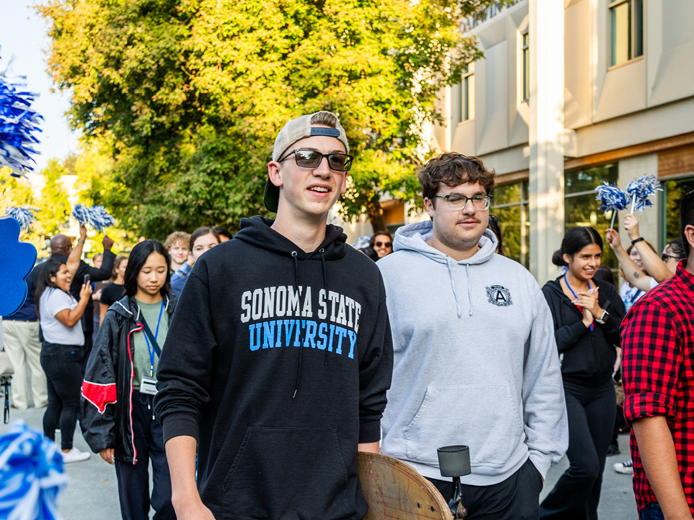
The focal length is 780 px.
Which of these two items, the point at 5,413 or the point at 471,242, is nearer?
the point at 471,242

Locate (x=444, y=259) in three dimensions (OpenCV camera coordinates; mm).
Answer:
(405, 1, 3264)

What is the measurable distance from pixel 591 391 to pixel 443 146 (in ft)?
63.9

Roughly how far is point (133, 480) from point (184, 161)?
11939 mm

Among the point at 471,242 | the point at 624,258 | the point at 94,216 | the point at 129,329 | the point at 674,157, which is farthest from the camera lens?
the point at 674,157

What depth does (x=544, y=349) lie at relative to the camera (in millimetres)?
3276

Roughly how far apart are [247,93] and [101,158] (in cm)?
1952

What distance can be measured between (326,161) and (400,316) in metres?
0.78

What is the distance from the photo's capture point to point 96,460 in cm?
760

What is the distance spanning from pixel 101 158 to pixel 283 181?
1212 inches

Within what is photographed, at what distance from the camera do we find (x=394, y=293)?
10.6ft

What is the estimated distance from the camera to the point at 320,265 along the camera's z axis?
8.85 ft

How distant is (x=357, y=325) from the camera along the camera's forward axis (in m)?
2.68

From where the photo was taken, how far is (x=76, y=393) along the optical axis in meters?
7.61

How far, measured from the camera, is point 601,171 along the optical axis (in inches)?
634

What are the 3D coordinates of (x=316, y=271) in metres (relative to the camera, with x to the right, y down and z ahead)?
(-0.10, 0.04, 2.68)

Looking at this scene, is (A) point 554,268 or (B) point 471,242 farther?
(A) point 554,268

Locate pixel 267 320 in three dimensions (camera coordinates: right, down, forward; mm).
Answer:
(-262, 200, 2536)

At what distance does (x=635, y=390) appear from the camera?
2.73 metres

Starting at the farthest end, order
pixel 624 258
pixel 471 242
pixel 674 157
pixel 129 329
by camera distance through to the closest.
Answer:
pixel 674 157 → pixel 624 258 → pixel 129 329 → pixel 471 242

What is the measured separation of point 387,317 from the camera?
9.28ft

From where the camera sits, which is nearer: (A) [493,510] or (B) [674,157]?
(A) [493,510]

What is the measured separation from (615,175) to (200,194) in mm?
8209
